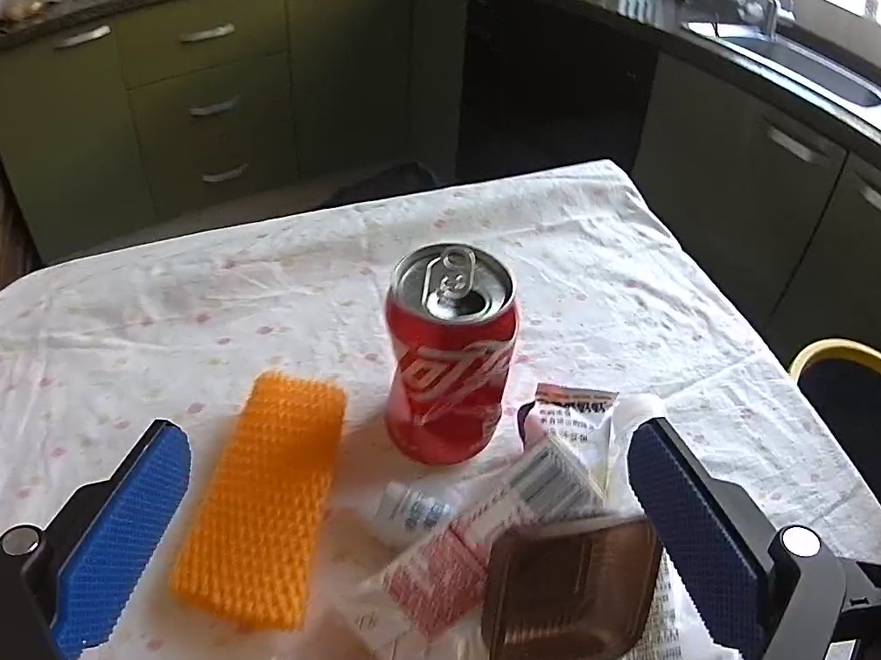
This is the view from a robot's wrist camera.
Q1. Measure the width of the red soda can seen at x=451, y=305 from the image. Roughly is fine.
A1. 2in.

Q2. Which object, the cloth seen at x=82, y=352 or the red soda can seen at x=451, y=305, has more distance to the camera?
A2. The cloth.

